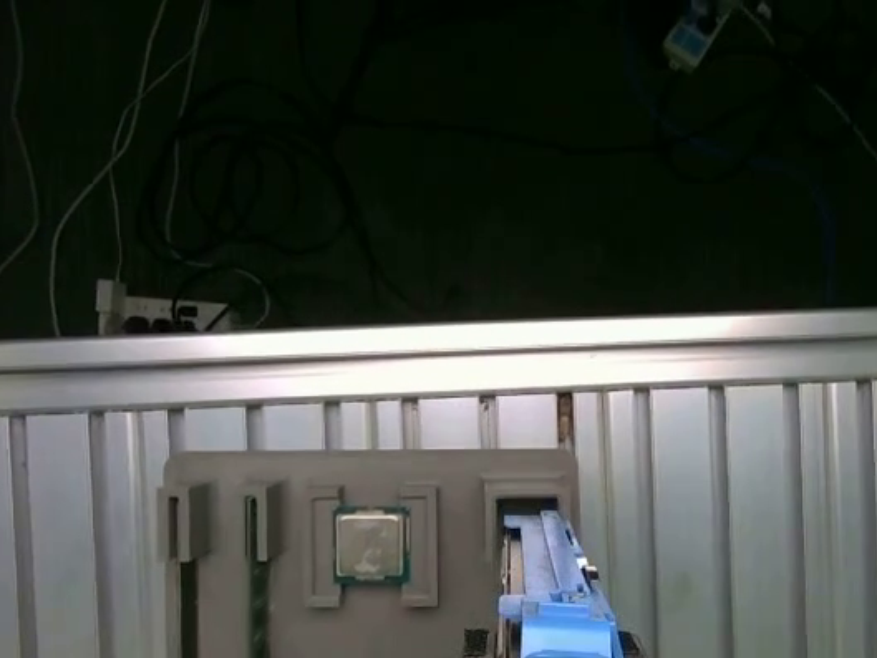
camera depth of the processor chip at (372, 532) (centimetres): 31.6
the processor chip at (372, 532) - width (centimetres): 3.4
